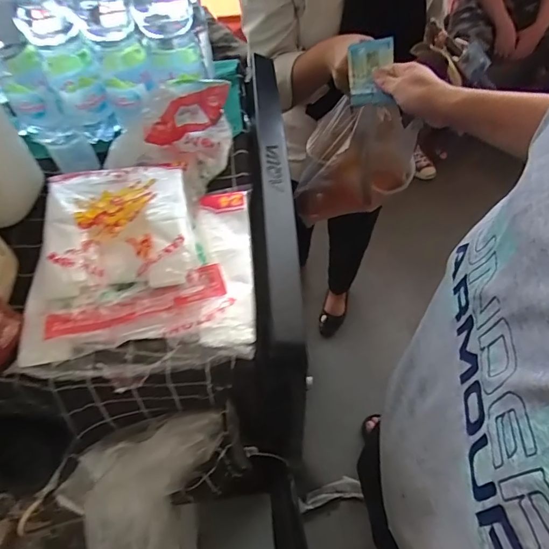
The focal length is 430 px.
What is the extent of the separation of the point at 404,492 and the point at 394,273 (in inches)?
55.96

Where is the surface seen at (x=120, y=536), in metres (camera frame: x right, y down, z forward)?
(-0.153, 0.260, 0.427)

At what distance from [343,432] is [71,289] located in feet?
4.106

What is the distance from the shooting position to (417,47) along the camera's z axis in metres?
0.705

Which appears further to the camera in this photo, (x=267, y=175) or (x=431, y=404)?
(x=267, y=175)

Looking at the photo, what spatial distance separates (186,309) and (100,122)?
0.324 m

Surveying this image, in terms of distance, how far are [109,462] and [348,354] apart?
1.208m

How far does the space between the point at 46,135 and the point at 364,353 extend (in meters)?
1.304

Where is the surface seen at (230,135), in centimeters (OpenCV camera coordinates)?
(-6.1, -19.5, 60.2)

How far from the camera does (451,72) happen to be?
2.208 ft

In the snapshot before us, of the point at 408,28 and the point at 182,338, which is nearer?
the point at 182,338

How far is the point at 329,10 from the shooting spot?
0.773m

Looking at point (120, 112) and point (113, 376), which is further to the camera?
point (120, 112)

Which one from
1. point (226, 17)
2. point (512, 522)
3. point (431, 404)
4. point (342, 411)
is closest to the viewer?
point (512, 522)

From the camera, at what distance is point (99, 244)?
48.0cm

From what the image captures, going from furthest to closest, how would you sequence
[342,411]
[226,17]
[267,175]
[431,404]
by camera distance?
[226,17], [342,411], [267,175], [431,404]

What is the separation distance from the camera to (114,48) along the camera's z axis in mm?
529

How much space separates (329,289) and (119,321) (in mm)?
1274

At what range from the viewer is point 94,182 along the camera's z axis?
518 millimetres

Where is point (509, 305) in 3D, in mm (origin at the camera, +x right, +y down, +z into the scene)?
(144, 19, 263)

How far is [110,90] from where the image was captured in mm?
537

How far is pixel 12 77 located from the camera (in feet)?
1.757

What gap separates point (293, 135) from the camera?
3.277 ft
